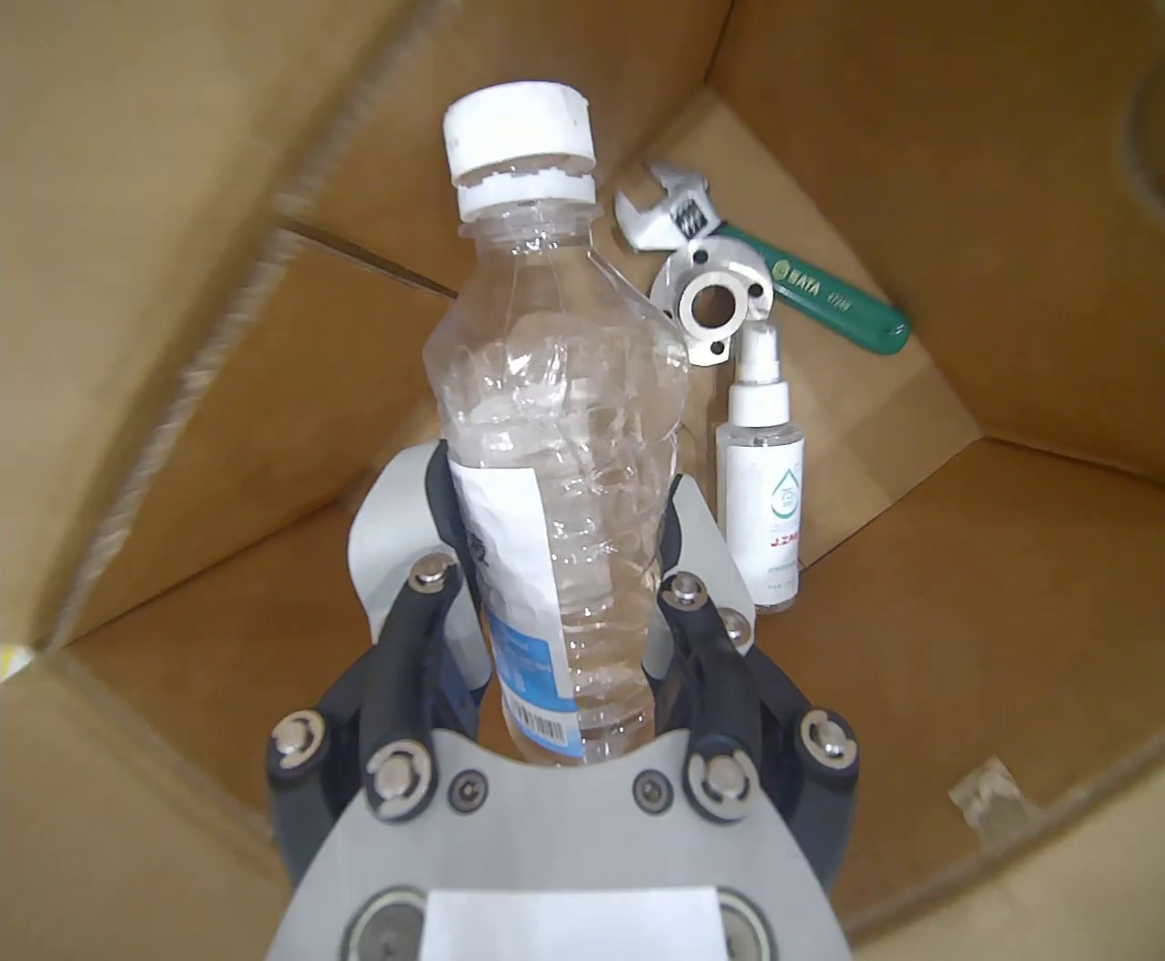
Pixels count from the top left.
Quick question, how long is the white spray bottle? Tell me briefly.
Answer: About 143 millimeters.
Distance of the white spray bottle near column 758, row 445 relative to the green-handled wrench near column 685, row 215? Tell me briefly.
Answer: My estimate is 110 millimeters.
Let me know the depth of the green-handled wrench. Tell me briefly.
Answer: 193 millimeters from the camera.
